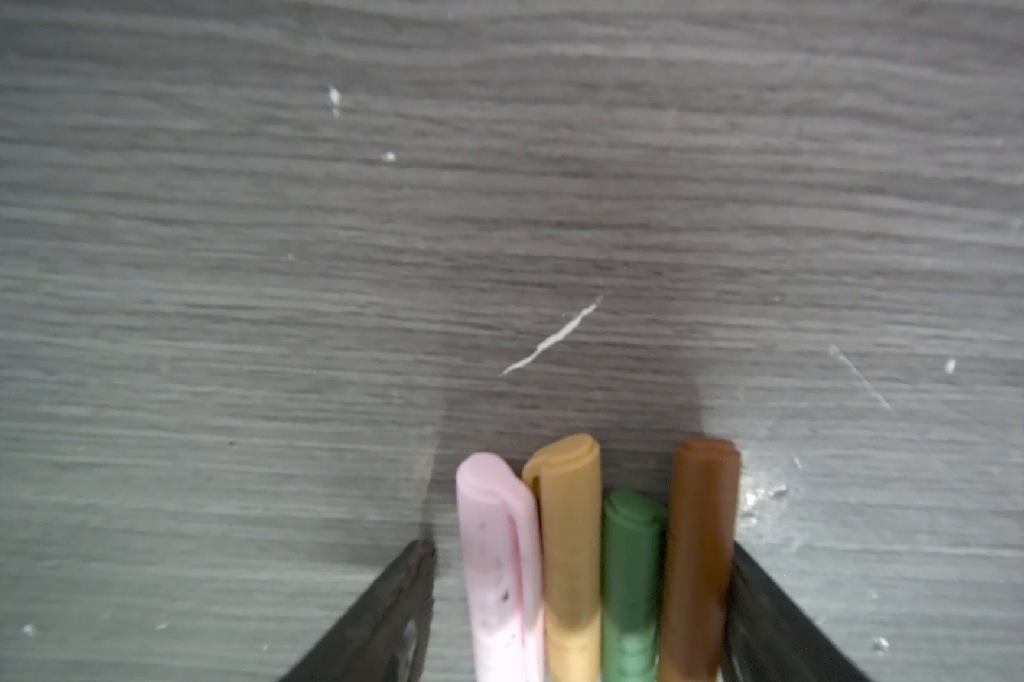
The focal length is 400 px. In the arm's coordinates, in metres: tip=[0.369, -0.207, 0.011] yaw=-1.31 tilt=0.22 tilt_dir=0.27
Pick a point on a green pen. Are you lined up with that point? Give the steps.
Green pen: pixel (631, 512)
Spot straight below the gripper: (565, 567)
Gap right in the picture ≈ 0.014 m
Gap up in the picture ≈ 0.020 m
Picture right, in the arm's axes = (cos(yaw), sin(yaw)) = (cos(-1.31), sin(-1.31)) = (0.258, -0.966)
Picture up, in the arm's axes = (-sin(yaw), cos(yaw)) = (0.966, 0.258)
Move = gap right · picture right + gap up · picture up = 0.014 · (0.258, -0.966) + 0.020 · (0.966, 0.258) = (0.023, -0.008) m
New position = tip + move = (0.369, -0.207) + (0.023, -0.008) = (0.392, -0.215) m
Length of the move = √(0.023² + (-0.008)²) = 0.024 m
Lined up (within 0.02 m)? 0.024 ≥ 0.02, so no
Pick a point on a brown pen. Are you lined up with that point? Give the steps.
Brown pen: pixel (705, 459)
Spot straight below the gripper: (565, 567)
Gap right in the picture ≈ 0.026 m
Gap up in the picture ≈ 0.033 m
Picture right, in the arm's axes = (cos(yaw), sin(yaw)) = (cos(-1.31), sin(-1.31)) = (0.258, -0.966)
Picture up, in the arm's axes = (-sin(yaw), cos(yaw)) = (0.966, 0.258)
Move = gap right · picture right + gap up · picture up = 0.026 · (0.258, -0.966) + 0.033 · (0.966, 0.258) = (0.039, -0.017) m
New position = tip + move = (0.369, -0.207) + (0.039, -0.017) = (0.408, -0.224) m
Length of the move = √(0.039² + (-0.017)²) = 0.043 m
Lined up (within 0.02 m)? 0.043 ≥ 0.02, so no
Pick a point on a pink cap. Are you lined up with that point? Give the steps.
Pink cap: pixel (497, 505)
Spot straight below the gripper: (565, 567)
Gap right in the picture ≈ -0.014 m
Gap up in the picture ≈ 0.021 m
Picture right, in the arm's axes = (cos(yaw), sin(yaw)) = (cos(-1.31), sin(-1.31)) = (0.258, -0.966)
Picture up, in the arm's axes = (-sin(yaw), cos(yaw)) = (0.966, 0.258)
Move = gap right · picture right + gap up · picture up = -0.014 · (0.258, -0.966) + 0.021 · (0.966, 0.258) = (0.017, 0.019) m
New position = tip + move = (0.369, -0.207) + (0.017, 0.019) = (0.386, -0.188) m
Length of the move = √(0.017² + 0.019²) = 0.025 m
Lined up (within 0.02 m)? 0.025 ≥ 0.02, so no
